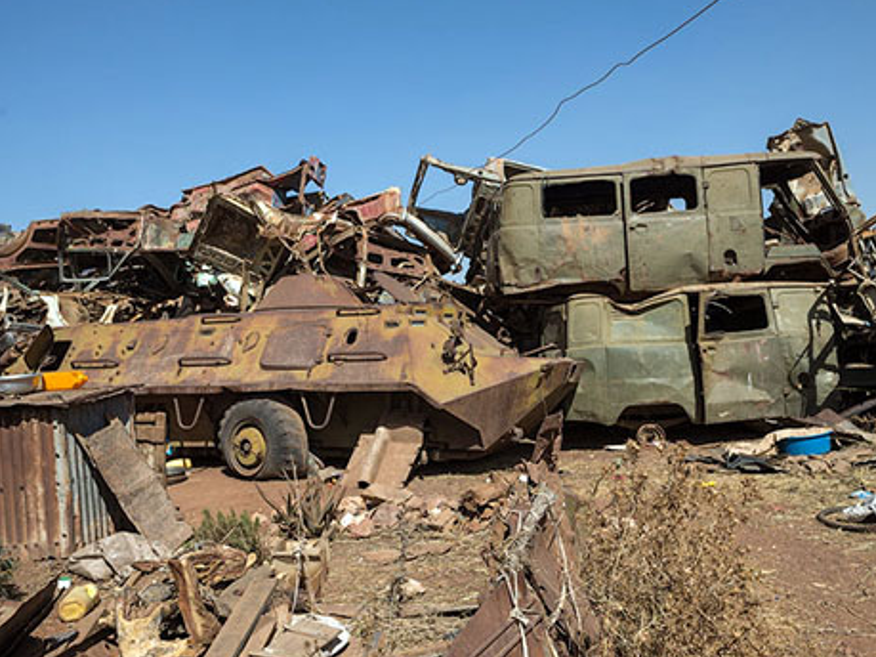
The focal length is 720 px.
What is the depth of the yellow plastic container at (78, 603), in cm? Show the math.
Edges: (59, 621), (95, 584)
Physical size ≈ 35.8 cm
Apparent size = √((95 - 59)² + (621 - 584)²) = 52 px
Depth = focal length · physical size / apparent size = 720 · 35.8 / 52 = 495.7 cm
